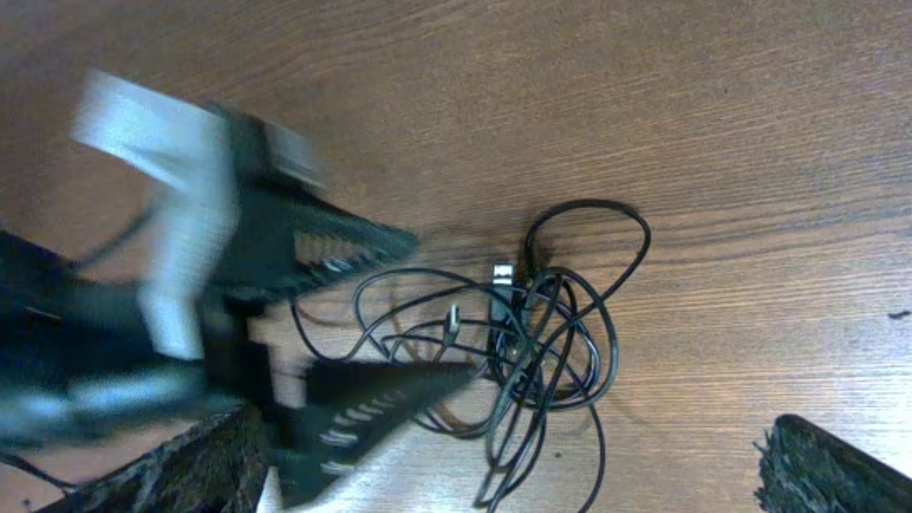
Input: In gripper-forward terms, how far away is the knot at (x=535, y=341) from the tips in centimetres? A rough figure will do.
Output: 22 centimeters
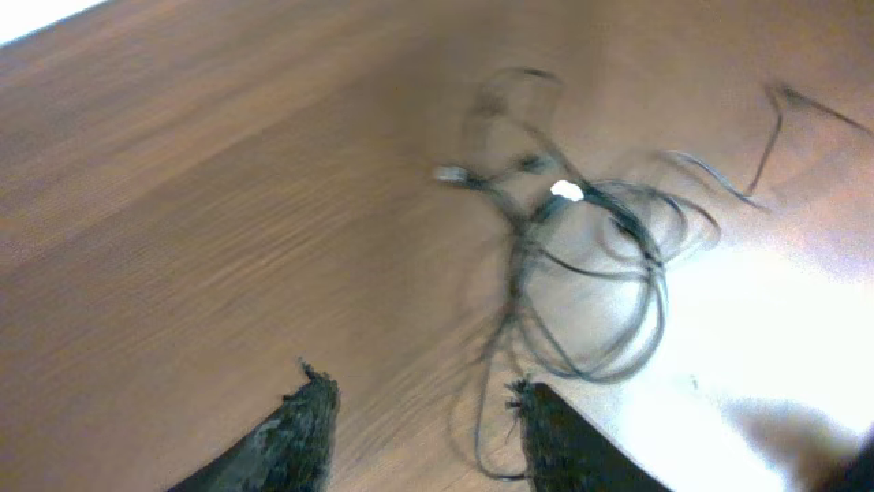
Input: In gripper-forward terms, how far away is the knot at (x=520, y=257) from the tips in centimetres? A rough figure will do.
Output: 28 centimeters
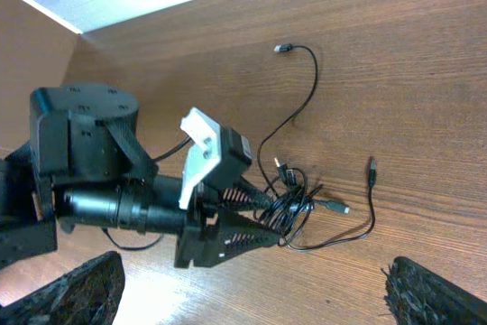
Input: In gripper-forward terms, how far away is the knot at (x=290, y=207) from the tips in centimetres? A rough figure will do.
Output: 25 centimeters
